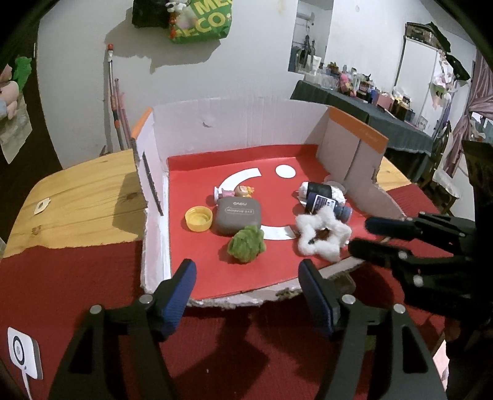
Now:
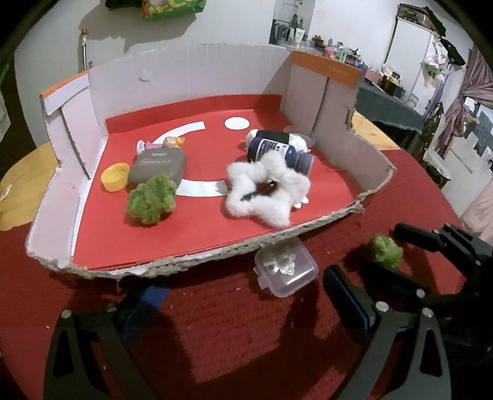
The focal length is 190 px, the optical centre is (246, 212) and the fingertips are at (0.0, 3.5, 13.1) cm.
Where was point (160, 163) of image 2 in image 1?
[244, 213]
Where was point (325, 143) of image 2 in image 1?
[354, 191]
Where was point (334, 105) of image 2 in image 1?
[364, 162]
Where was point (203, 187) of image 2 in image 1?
[276, 232]
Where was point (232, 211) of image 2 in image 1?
[304, 252]
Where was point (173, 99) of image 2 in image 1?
[231, 145]
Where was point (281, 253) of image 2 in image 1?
[339, 281]
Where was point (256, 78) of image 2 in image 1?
[300, 130]
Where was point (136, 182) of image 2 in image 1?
[227, 228]
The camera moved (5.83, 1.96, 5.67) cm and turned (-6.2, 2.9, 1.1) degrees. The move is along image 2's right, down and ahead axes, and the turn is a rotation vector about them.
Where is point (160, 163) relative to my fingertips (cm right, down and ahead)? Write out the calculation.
In image 1: (244, 213)
Lens distortion: too large to triangulate
Depth ≈ 14.1 cm
Right of the camera ≈ -7.1 cm
Down from the camera ≈ -4.0 cm
From the fingertips = (right, down, depth) − fingertips = (-7.1, -4.0, 14.1) − (0.0, 3.5, 13.1) = (-7.1, -7.5, 1.0) cm
Would the fingertips close on that exact spot? no
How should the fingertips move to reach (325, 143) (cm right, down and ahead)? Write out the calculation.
In image 1: (354, 191)
Lens distortion: too large to triangulate
Depth ≈ 20.2 cm
Right of the camera ≈ 9.3 cm
Down from the camera ≈ -8.1 cm
From the fingertips = (right, down, depth) − fingertips = (9.3, -8.1, 20.2) − (0.0, 3.5, 13.1) = (9.3, -11.6, 7.1) cm
Would the fingertips close on that exact spot? no
